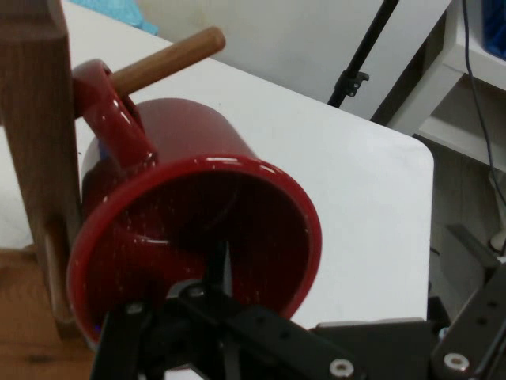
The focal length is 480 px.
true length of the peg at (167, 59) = 4.4 centimetres
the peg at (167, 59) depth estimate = 17.5 centimetres
